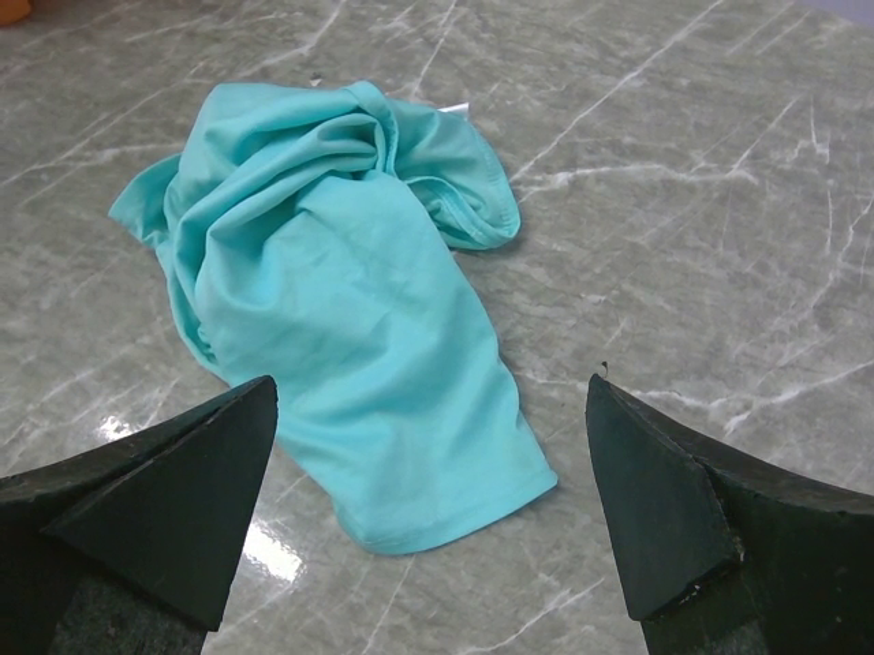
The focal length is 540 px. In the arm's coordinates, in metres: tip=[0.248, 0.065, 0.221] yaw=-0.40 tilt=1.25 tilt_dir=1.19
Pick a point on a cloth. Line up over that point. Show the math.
Cloth: pixel (302, 221)
Spot straight below the gripper: (462, 472)
Offset right in the image ≈ -0.100 m
Offset up in the image ≈ 0.152 m
Image right, in the arm's axes = (cos(yaw), sin(yaw)) = (cos(-0.40), sin(-0.40)) = (0.921, -0.389)
Image up, in the arm's axes = (-sin(yaw), cos(yaw)) = (0.389, 0.921)
Move = offset right · image right + offset up · image up = -0.100 · (0.921, -0.389) + 0.152 · (0.389, 0.921) = (-0.033, 0.179) m
Target = tip + move = (0.248, 0.065) + (-0.033, 0.179) = (0.215, 0.244) m
Distance to move = √((-0.033)² + 0.179²) = 0.182 m
Lined up before the move (within 0.02 m)? 0.182 ≥ 0.02, so no
